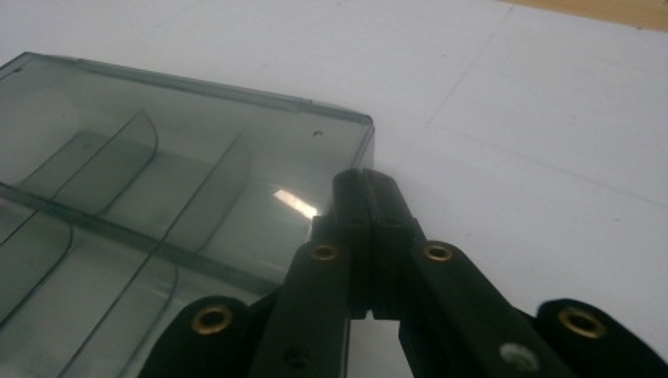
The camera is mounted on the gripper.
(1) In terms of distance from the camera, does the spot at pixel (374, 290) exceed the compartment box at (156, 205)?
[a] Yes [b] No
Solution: [b]
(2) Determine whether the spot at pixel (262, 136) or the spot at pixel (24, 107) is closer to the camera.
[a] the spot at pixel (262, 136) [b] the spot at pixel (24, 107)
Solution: [a]
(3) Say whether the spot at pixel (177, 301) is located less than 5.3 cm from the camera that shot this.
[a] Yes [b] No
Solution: [b]
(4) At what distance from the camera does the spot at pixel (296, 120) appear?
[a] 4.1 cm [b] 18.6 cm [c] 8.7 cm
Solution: [b]
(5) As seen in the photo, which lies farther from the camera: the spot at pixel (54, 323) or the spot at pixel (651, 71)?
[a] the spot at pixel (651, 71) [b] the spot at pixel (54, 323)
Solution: [a]
